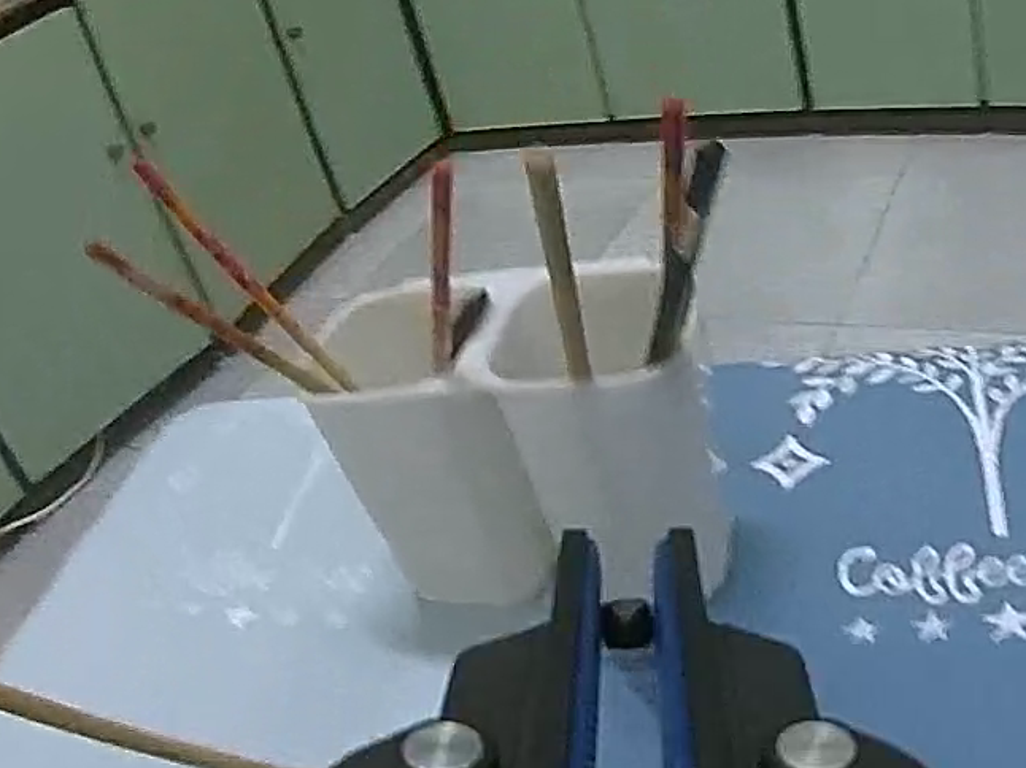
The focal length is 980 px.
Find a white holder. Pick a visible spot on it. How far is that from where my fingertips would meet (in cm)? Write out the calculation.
Where the fingertips would meet: at (632, 593), depth: about 12.9 cm
White holder: at (423, 449), depth: about 34.9 cm
Ahead = object depth - fingertip depth = 34.9 - 12.9 = 22.0 cm
Right of the fingertips: about -7.5 cm
Down from the fingertips: about 0.9 cm
Total distance = sqrt(ahead^2 + right^2 + down^2) = sqrt(22.0^2 + (-7.5)^2 + 0.9^2) = 23.3 cm
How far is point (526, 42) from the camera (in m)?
2.162
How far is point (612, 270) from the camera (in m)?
0.373
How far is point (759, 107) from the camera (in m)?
2.019
